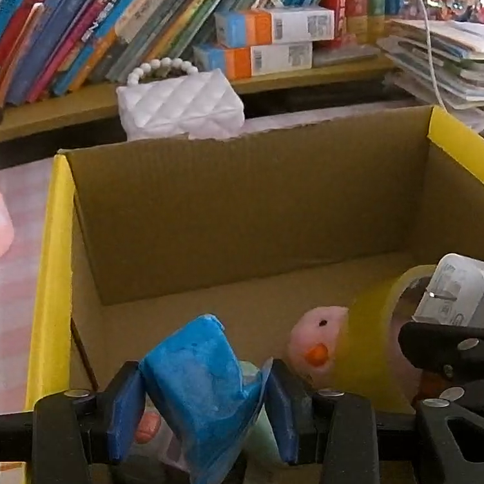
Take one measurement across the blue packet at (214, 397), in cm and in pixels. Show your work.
True size: about 4.2 cm
Edges: (182, 327), (239, 451)
Size in pixels = sqrt((239 - 182)^2 + (451 - 327)^2) = 136 px
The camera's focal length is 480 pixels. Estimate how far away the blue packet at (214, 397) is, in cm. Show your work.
Depth = focal length * true size / size in pixels = 480 * 4.2 / 136 = 14.8 cm
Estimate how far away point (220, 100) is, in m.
0.486
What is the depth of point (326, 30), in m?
0.561
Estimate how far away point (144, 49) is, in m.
0.565
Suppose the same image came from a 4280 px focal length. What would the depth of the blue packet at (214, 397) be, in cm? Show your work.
Depth = focal length * true size / size in pixels = 4280 * 4.2 / 136 = 132.2 cm
